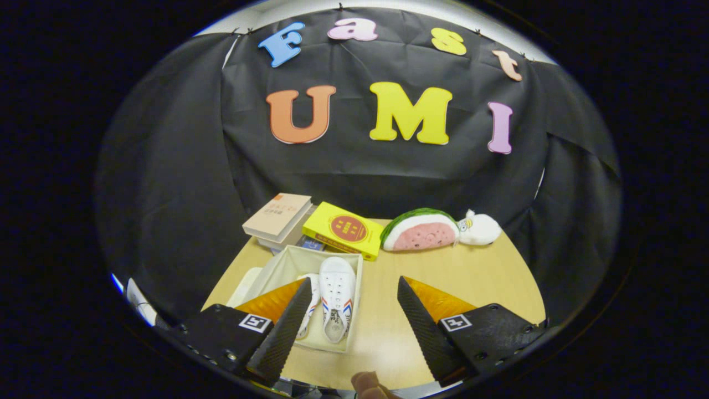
Check whether the point at 495,154 lies at a greater depth than the point at 438,315.
=> yes
At what distance from the camera does the point at 362,187 appear, in cm? Digits only.
=> 78.9
Please verify whether the lens is less than 39 cm from the point at 344,88.
=> no
Camera distance of the point at 503,159, in cm? Digits only.
=> 65.0
Depth reading at the point at 420,243, in cm? Digits only.
=> 56.8
Along the viewing direction, how far away is the point at 469,250, in cm? Digits only.
=> 57.4
Between the point at 362,187 and the point at 344,88, how far is it, in cm? Digits only.
=> 50.7
